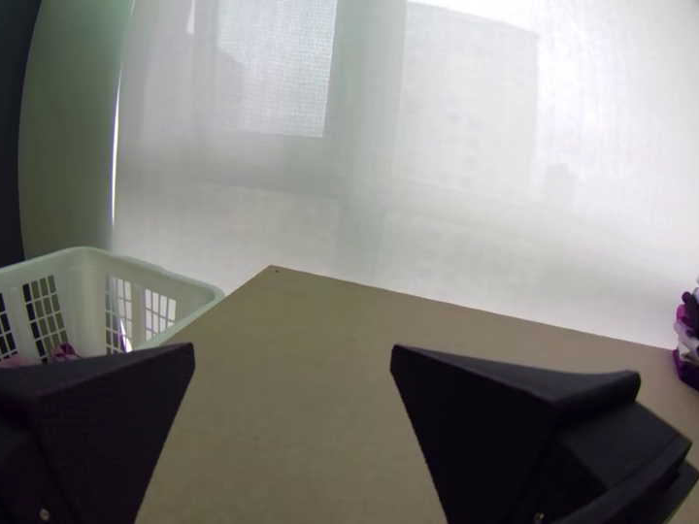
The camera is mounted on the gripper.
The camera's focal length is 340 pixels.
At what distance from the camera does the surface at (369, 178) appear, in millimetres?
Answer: about 592mm
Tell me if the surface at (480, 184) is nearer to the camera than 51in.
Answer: yes
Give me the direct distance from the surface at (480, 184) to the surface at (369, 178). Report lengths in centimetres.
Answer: about 20.5cm
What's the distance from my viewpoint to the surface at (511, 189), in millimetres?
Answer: about 564mm
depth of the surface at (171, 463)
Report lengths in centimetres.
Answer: about 17.8cm
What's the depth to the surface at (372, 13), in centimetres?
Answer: about 49.9cm
